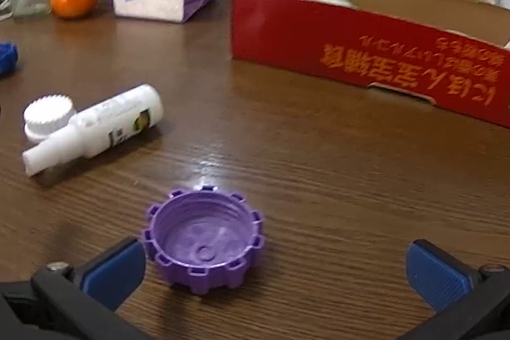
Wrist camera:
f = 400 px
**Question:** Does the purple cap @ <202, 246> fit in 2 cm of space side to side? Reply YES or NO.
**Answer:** NO

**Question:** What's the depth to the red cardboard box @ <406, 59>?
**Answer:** 31.8 cm

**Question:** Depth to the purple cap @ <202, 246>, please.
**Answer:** 17.6 cm

